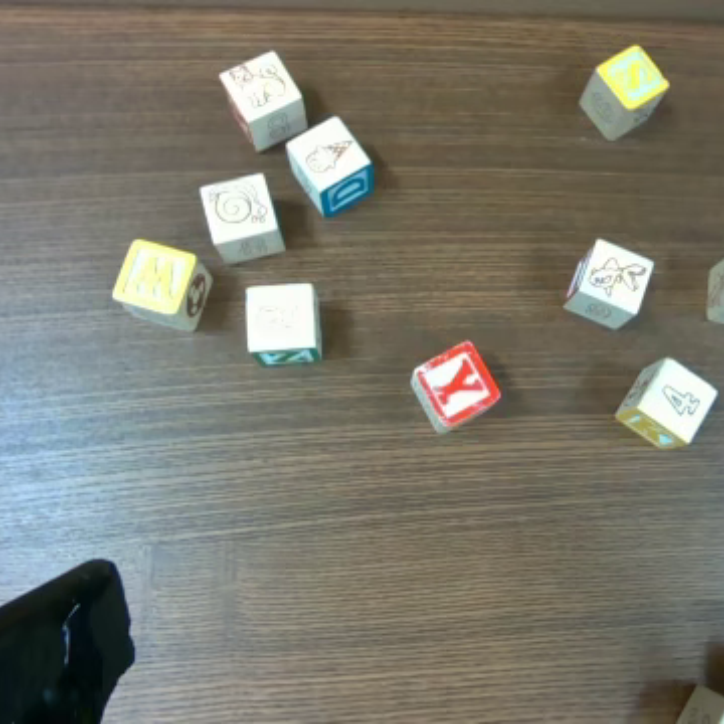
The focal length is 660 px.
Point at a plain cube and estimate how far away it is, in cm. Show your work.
Pixel: (332, 167)
Edge pixels: (308, 131), (355, 201)
Size in the image = √((355 − 308)² + (201 − 131)²) = 84 px
True size ≈ 4.0 cm
Depth = focal length × true size / size in the image = 660 × 4.0 / 84 = 31.4 cm
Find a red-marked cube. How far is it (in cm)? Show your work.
Pixel: (457, 393)
Edge pixels: (436, 356), (472, 419)
Size in the image = √((472 − 436)² + (419 − 356)²) = 73 px
True size ≈ 3.2 cm
Depth = focal length × true size / size in the image = 660 × 3.2 / 73 = 28.9 cm
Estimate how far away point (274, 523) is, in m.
0.300
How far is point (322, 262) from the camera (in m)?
0.331
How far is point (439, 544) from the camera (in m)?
0.305
